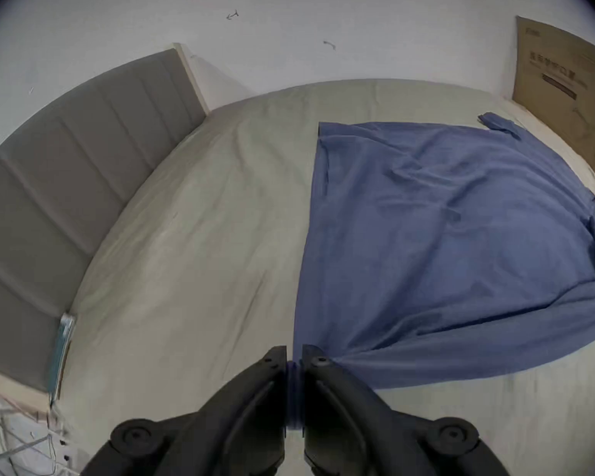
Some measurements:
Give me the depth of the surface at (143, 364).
Maybe 0.172 m.

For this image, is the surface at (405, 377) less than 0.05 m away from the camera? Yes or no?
no

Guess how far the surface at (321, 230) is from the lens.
It's about 0.227 m away.

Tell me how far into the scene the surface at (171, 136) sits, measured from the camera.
Depth: 0.614 m.

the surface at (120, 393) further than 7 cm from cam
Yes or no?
yes

